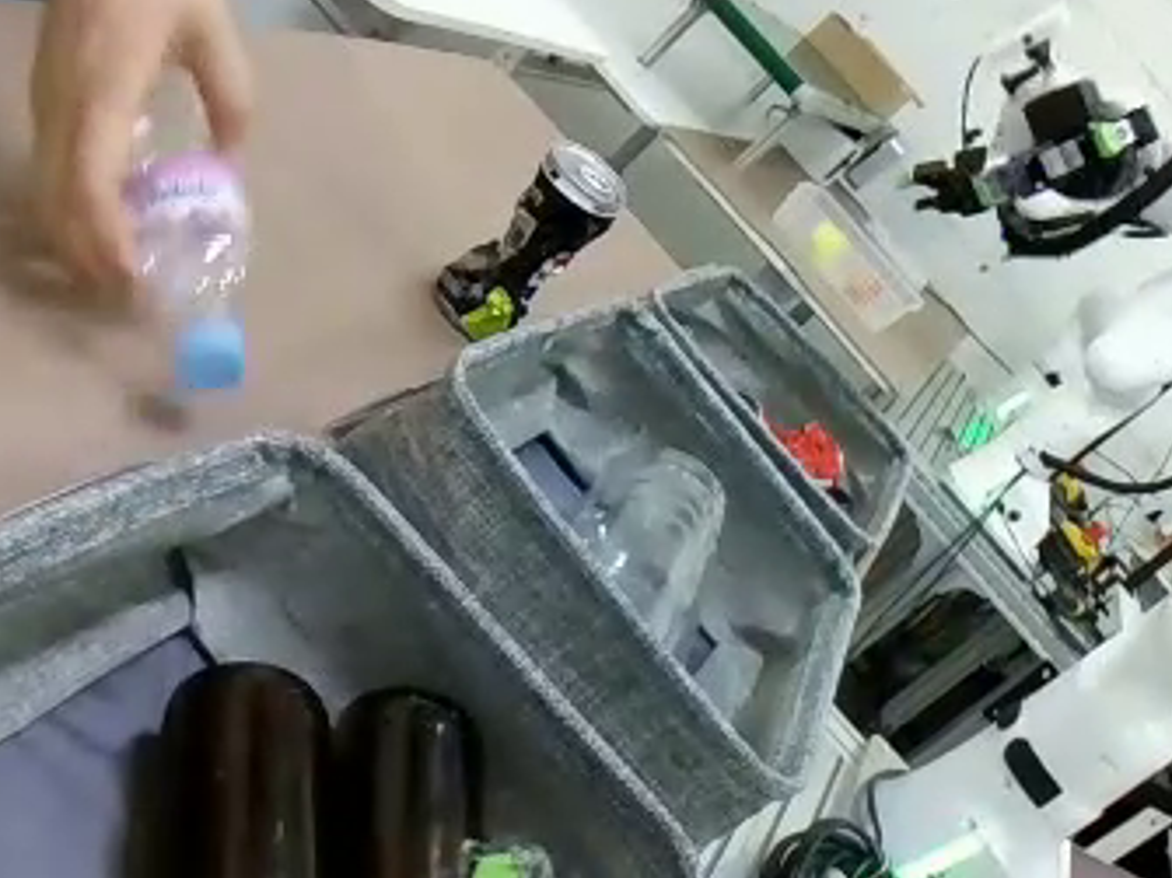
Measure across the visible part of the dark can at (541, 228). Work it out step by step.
Physical span ≈ 13.5 cm
Edges: (453, 321), (606, 162)
Span in the image = √((606 - 453)² + (321 - 162)²) = 221 px
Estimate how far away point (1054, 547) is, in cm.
202.6
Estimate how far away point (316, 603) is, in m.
0.44
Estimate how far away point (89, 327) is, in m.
0.50
